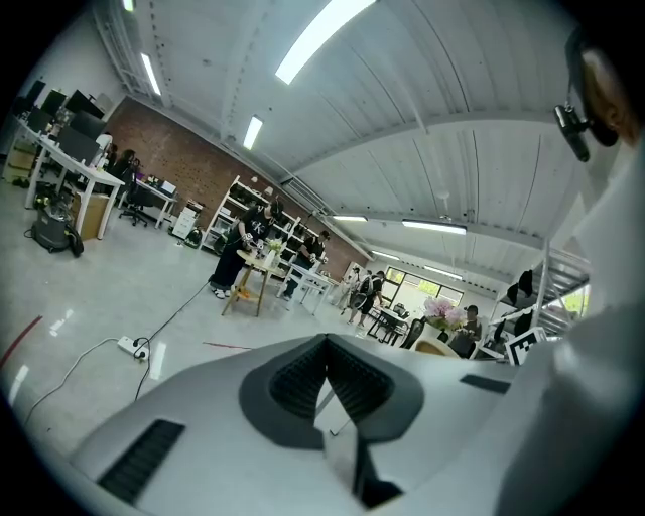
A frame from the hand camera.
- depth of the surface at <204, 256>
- 280.3 centimetres
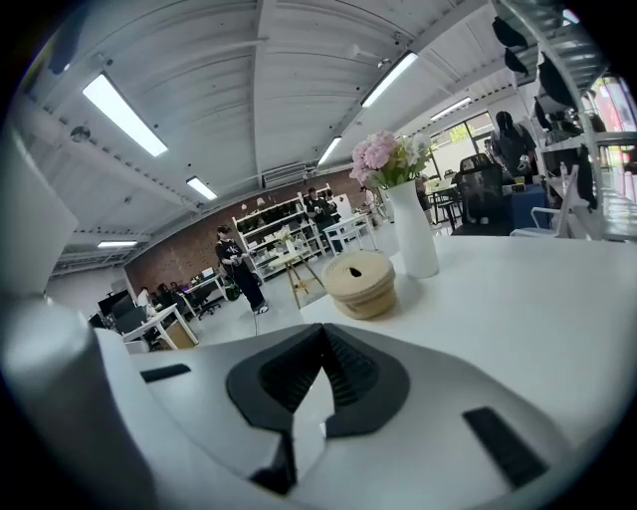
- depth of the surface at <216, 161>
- 231.5 centimetres
